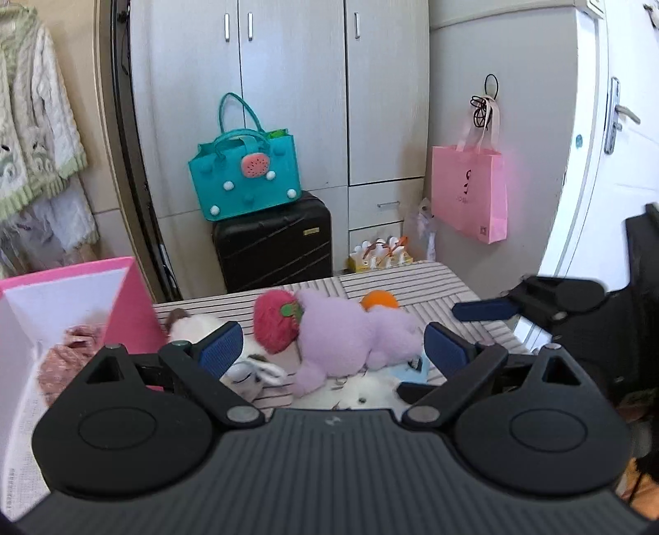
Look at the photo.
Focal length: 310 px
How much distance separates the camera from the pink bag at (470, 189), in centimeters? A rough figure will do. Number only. 82
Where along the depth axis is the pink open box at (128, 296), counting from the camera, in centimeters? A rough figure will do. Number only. 19
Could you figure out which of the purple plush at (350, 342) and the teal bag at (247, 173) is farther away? teal bag
